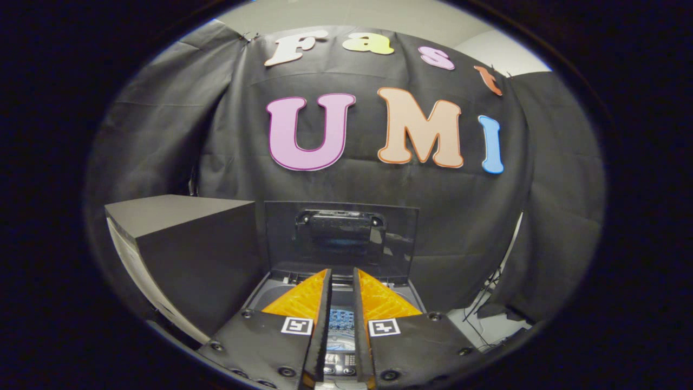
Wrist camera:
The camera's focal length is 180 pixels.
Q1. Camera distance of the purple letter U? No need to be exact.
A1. Around 54 centimeters.

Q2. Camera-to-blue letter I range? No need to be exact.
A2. 53 centimeters or so.

